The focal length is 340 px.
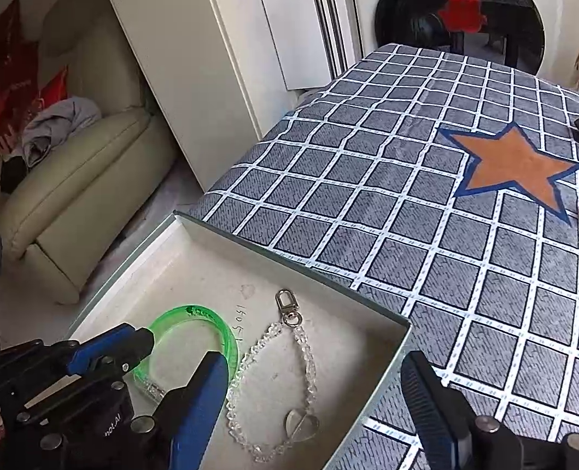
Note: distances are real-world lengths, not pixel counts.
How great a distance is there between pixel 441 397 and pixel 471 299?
0.14 m

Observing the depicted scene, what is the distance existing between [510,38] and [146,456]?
105.5cm

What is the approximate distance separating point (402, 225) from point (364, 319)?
0.09m

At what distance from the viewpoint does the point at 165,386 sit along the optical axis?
200 millimetres

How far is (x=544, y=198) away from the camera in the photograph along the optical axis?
9.03 inches

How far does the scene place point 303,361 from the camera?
0.630 feet

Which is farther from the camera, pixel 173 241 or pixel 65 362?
pixel 173 241

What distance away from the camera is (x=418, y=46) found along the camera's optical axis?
2.589 ft

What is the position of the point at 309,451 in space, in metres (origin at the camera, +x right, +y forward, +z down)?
(0.009, 0.154, 0.116)

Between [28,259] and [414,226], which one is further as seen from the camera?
[28,259]

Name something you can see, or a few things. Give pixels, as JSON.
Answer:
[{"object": "clear bead chain", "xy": [273, 392]}]

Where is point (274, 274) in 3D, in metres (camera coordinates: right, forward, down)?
(-0.010, 0.225, 0.026)

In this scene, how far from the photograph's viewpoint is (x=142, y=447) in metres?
0.06

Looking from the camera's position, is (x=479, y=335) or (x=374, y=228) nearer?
(x=479, y=335)

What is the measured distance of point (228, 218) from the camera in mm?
303

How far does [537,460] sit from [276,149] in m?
0.34

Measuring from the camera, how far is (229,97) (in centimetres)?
79.0

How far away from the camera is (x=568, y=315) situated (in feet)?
0.53
